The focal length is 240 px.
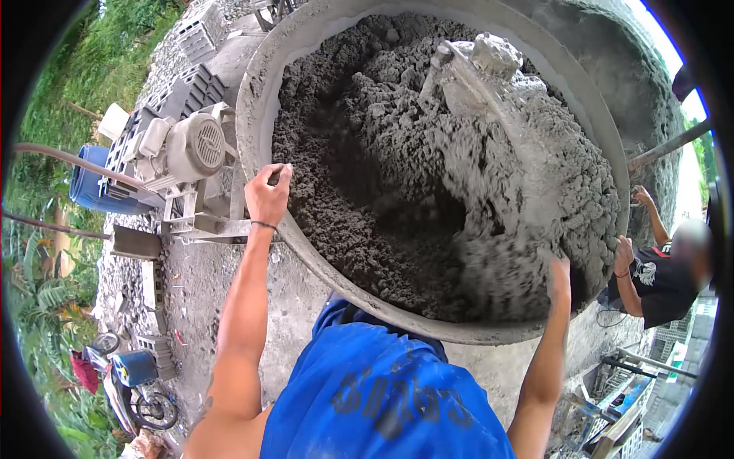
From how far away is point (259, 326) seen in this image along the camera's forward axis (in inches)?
13.44

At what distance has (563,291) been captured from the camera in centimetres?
34.2

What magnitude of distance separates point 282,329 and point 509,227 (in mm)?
1448

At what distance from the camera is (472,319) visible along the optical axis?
1.871 ft

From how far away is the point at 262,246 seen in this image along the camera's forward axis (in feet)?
1.23

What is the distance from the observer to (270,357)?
145.0cm

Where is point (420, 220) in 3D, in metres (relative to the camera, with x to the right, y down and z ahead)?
(0.170, -0.053, 0.700)

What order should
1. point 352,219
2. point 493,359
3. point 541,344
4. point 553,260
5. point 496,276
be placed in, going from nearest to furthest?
point 541,344
point 553,260
point 496,276
point 352,219
point 493,359

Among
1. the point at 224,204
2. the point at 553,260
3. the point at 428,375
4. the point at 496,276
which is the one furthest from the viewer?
the point at 224,204

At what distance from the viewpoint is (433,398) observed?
0.729ft

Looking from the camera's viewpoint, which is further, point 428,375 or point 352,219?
point 352,219

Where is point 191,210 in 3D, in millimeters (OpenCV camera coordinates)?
(-712, -113, 788)

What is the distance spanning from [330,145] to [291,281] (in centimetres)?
102.6

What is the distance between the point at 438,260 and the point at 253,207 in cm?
49.8

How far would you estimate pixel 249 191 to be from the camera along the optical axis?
364 millimetres

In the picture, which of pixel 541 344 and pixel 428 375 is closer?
pixel 428 375

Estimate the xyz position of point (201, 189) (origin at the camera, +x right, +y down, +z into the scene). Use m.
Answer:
(-0.701, -0.210, 0.838)

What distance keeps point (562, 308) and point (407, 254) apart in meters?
0.44

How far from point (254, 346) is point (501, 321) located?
0.59 meters

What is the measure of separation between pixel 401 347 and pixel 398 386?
0.290ft

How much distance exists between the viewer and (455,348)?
135.9 cm

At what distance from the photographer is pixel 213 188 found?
1.09m

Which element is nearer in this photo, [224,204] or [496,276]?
[496,276]
